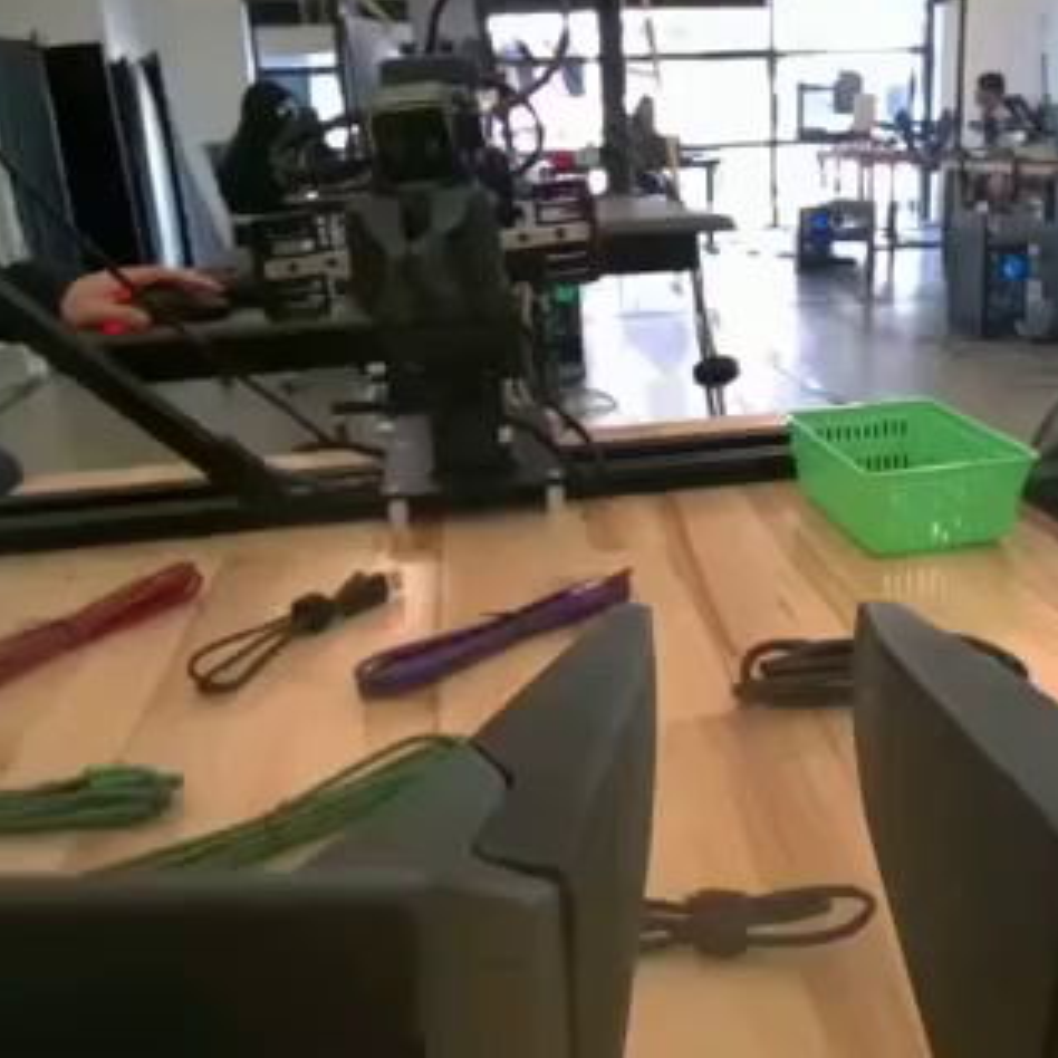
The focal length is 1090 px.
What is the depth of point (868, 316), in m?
5.145
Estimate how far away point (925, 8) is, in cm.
492.4
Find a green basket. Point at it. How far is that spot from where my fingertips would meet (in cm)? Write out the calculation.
Where the fingertips would meet: at (763, 650), depth ~ 10.9 cm
Green basket: at (945, 470), depth ~ 63.5 cm
Forward = object depth - fingertip depth = 63.5 - 10.9 = 52.6 cm
Right of the fingertips ~ 15.7 cm
Down from the fingertips ~ -1.5 cm
Straight-line distance = sqrt(forward**2 + right**2 + down**2) = sqrt(52.6**2 + 15.7**2 + (-1.5)**2) = 54.9 cm
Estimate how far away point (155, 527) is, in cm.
72.8
